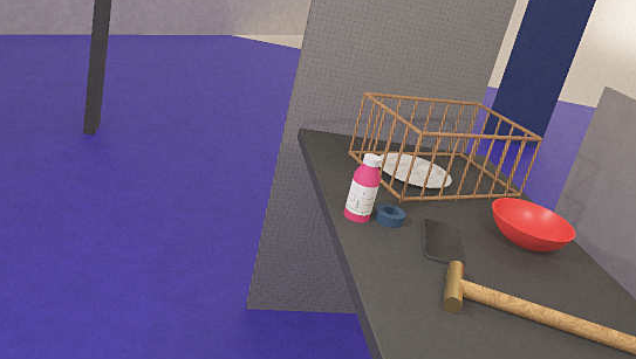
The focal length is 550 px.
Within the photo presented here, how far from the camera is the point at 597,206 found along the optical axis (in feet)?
4.87

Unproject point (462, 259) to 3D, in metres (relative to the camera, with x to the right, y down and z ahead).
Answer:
(0.250, 0.138, 0.951)

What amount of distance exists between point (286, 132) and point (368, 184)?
604 mm

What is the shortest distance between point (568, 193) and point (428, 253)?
0.87m

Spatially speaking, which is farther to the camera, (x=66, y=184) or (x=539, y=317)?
(x=66, y=184)

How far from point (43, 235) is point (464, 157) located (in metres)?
1.38

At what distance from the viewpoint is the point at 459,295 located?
817 millimetres

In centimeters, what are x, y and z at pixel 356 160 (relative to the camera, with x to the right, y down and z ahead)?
(9.0, -4.3, 126.7)

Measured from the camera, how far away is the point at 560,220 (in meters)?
1.10

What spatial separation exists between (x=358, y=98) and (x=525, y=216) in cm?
59.0

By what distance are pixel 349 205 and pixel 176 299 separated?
0.95 metres

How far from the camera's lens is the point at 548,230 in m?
1.11

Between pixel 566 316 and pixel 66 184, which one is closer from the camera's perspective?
pixel 566 316

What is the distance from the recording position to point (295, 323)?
1769mm

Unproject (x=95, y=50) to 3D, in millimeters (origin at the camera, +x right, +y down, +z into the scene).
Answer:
(-968, -567, 2504)

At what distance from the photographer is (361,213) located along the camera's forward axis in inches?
39.45

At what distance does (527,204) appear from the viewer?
3.744ft

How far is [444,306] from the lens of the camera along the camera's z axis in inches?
32.14

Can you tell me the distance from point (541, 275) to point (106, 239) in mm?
1489

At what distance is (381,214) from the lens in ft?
3.33
